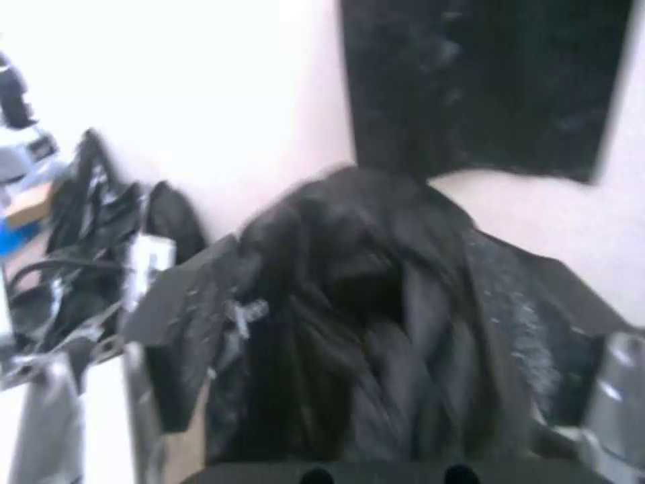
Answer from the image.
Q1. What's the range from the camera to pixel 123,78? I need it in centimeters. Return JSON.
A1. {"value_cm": 68}

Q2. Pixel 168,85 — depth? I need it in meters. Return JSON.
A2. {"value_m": 0.62}

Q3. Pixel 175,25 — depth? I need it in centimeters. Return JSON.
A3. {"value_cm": 55}

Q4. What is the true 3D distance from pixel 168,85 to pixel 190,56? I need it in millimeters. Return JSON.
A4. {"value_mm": 90}

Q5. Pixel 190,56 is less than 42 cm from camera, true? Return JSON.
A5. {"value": false}

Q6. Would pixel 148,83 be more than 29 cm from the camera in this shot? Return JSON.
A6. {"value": true}

